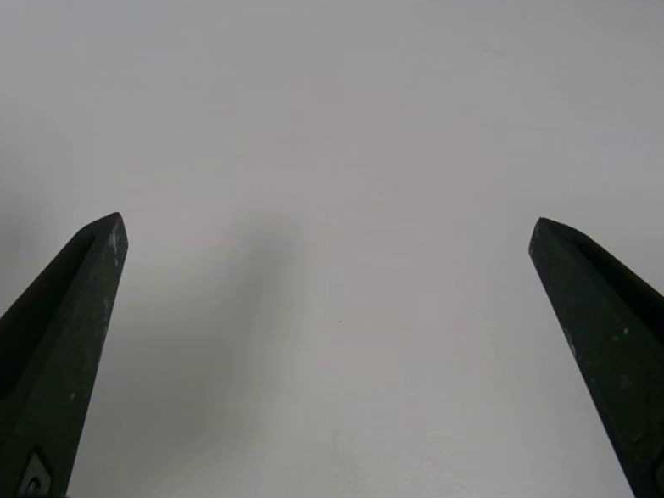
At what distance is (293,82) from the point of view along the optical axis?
0.261 m

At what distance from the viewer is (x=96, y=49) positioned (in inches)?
9.59

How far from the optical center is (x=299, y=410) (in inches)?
8.05

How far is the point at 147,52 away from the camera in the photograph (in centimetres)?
24.9

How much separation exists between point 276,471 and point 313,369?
0.039 m

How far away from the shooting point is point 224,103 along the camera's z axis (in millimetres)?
248

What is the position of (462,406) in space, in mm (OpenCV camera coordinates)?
(51, 62, 219)

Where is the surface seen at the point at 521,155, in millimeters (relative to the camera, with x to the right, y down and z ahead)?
(91, -45, 273)

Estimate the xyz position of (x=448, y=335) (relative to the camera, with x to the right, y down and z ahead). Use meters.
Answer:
(0.047, 0.036, 0.229)

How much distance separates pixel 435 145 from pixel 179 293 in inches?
5.45

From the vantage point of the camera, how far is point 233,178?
9.23 inches

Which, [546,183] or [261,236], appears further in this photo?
[546,183]

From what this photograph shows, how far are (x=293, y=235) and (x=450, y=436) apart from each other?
0.330 ft

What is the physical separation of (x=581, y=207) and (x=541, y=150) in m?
0.034

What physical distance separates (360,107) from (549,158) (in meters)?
0.096

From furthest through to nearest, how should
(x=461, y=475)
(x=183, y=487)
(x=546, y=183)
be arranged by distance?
(x=546, y=183)
(x=461, y=475)
(x=183, y=487)

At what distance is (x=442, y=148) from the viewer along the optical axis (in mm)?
265

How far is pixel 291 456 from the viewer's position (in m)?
0.197

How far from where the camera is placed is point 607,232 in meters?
0.267

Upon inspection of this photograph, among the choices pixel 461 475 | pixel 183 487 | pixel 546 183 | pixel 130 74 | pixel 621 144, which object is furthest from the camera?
pixel 621 144

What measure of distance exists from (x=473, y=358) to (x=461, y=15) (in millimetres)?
187

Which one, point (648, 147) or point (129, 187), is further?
point (648, 147)

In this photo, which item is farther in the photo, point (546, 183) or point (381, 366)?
point (546, 183)
